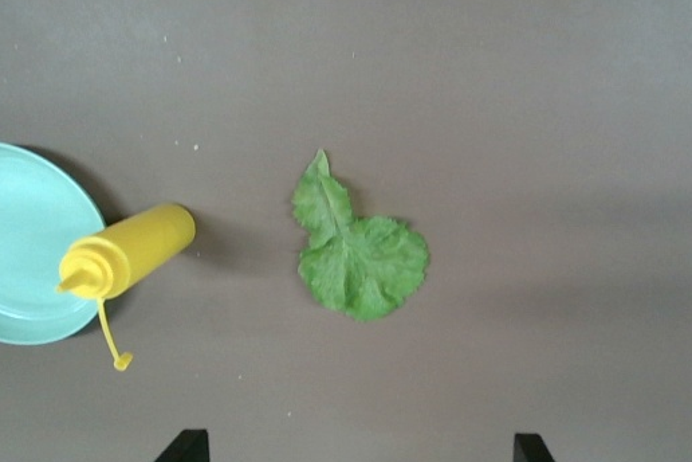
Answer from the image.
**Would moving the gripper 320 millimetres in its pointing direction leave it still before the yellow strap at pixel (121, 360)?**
no

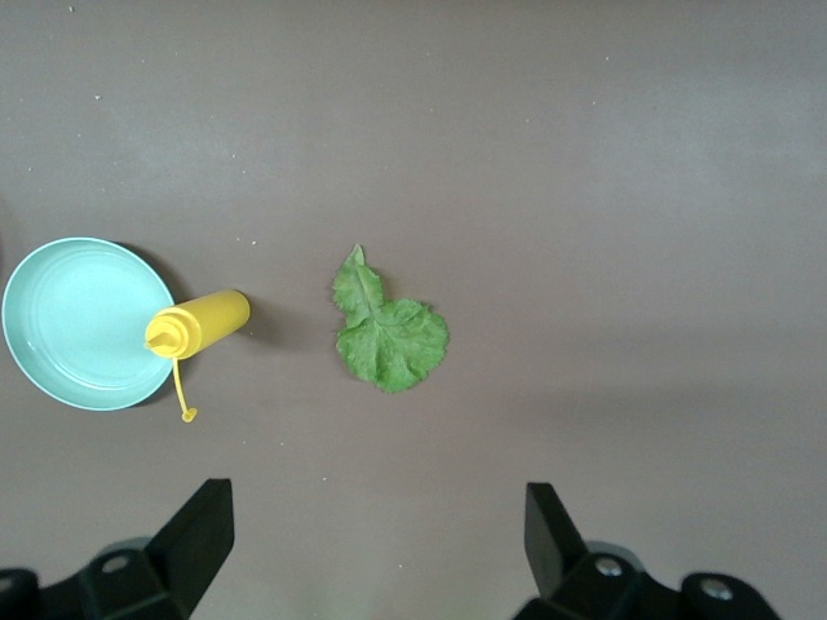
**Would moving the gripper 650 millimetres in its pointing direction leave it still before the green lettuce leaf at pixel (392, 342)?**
no

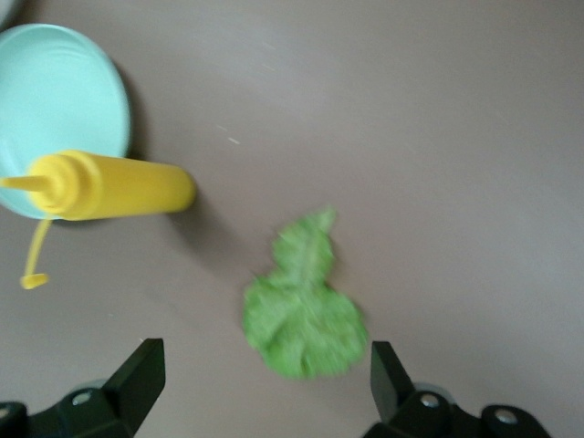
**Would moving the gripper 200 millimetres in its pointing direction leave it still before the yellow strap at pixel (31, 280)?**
no

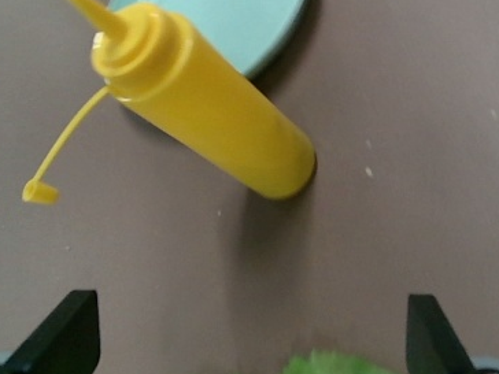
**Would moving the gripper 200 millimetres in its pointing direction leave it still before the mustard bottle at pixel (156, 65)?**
no

